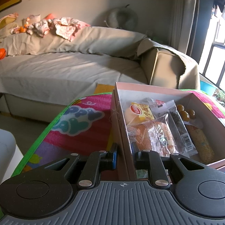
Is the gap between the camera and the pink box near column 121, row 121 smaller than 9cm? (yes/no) No.
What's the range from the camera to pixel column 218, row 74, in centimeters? 215.3cm.
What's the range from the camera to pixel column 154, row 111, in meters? 0.226m.
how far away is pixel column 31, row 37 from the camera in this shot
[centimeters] 102.8cm.
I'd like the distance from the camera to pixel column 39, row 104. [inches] 29.6in.
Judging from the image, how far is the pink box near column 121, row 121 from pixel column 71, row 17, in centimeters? 151.2cm.
